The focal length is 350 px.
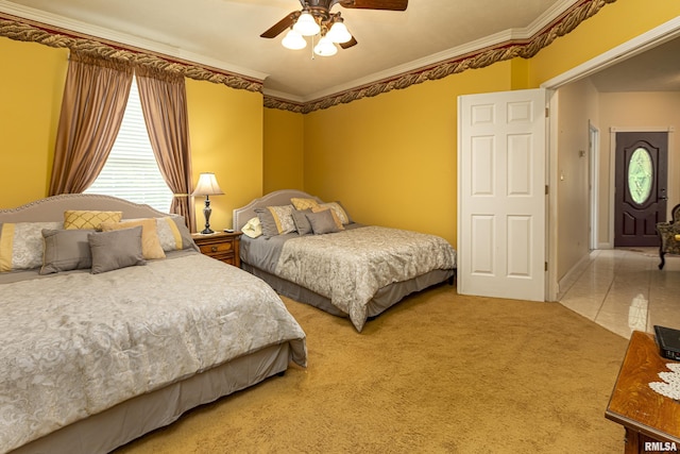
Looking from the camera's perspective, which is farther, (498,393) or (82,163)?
(82,163)

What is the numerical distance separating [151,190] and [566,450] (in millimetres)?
4084

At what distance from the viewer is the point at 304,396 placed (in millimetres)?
2029

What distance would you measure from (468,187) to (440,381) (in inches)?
89.9

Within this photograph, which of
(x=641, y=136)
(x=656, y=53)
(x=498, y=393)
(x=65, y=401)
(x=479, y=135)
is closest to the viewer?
(x=65, y=401)

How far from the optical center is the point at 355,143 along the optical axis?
5281 mm

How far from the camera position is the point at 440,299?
3.71 m

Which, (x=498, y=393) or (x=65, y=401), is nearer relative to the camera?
(x=65, y=401)

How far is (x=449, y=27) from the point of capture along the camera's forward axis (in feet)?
11.4

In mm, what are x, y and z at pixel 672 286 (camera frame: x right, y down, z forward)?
(3920, 703, 4117)

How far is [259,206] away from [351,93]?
2.22 m

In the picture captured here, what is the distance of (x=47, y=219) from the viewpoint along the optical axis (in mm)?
2980

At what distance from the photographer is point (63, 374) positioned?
1.39 meters

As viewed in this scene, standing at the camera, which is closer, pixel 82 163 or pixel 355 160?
pixel 82 163

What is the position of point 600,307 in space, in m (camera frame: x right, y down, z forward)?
(2.57, 0.80, 3.44)

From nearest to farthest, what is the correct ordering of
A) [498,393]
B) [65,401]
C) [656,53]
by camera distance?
[65,401] < [498,393] < [656,53]

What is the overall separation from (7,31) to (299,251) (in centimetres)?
311

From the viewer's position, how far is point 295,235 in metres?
4.15

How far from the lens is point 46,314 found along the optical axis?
1.64 meters

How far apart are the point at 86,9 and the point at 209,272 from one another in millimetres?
2640

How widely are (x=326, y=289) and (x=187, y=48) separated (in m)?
3.07

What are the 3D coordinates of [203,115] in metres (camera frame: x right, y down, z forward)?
(-1.64, -1.34, 4.18)

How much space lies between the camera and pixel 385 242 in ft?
11.7
